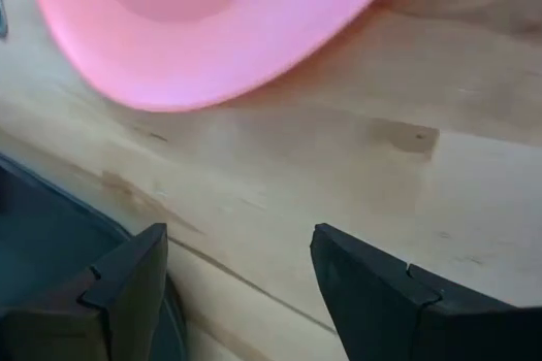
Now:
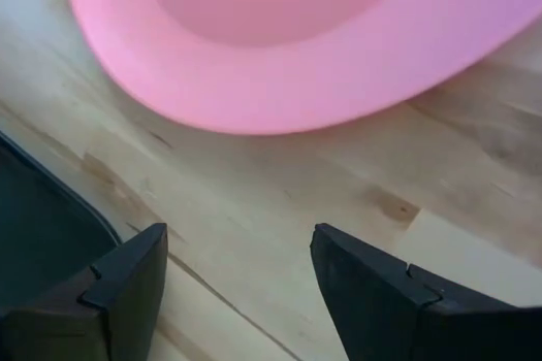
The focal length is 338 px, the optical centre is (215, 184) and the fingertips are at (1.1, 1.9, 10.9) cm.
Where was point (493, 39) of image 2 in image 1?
out of view
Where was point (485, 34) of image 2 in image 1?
out of view
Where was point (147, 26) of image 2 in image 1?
[116, 30]
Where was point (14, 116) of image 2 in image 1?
[45, 155]
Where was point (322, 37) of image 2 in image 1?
out of view
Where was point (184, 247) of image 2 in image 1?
[204, 239]
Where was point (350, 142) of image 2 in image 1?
[338, 78]
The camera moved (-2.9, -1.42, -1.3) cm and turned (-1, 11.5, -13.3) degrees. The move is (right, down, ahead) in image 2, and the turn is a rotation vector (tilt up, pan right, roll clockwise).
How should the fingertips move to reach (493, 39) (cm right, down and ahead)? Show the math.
In image 1: out of view, so can't triangulate
Depth by eye: about 10.1 cm
Right of the camera: about 8.5 cm
Down from the camera: about -4.4 cm
From the fingertips = (right, down, depth) - fingertips = (8.5, -4.4, 10.1) - (1.1, 1.9, 10.9) = (7.4, -6.3, -0.8) cm
Is that point where the fingertips would close? no
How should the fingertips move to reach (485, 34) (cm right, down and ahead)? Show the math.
In image 1: out of view, so can't triangulate
Depth by eye: about 10.3 cm
Right of the camera: about 8.4 cm
Down from the camera: about -4.7 cm
From the fingertips = (right, down, depth) - fingertips = (8.4, -4.7, 10.3) - (1.1, 1.9, 10.9) = (7.3, -6.6, -0.6) cm
Is that point where the fingertips would close? no
